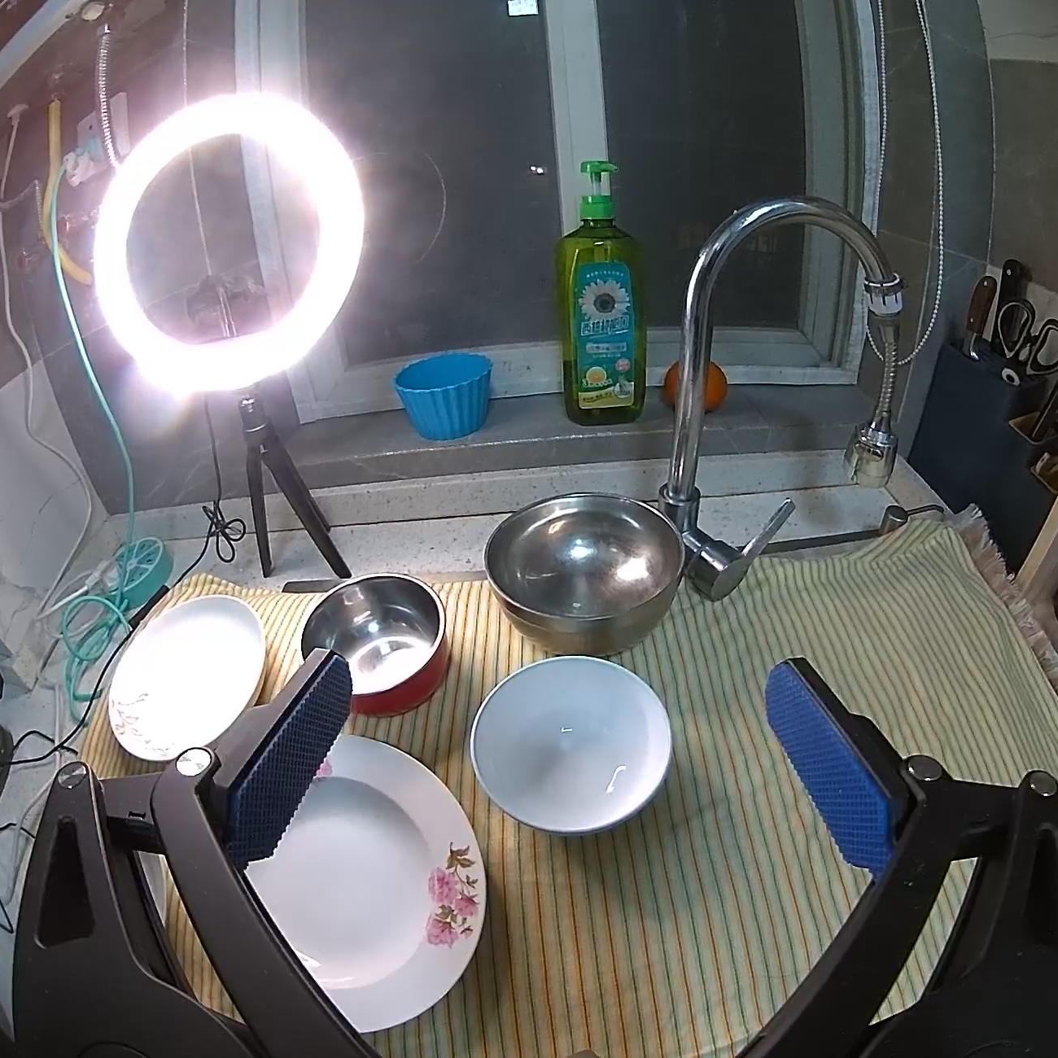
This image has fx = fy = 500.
**If this photo were flipped top-to-bottom, on which side of centre would the tap be: right or left?**
right

**Turning the picture 90 degrees clockwise into portrait, which half would hold the tap, the bottom or top?**
bottom

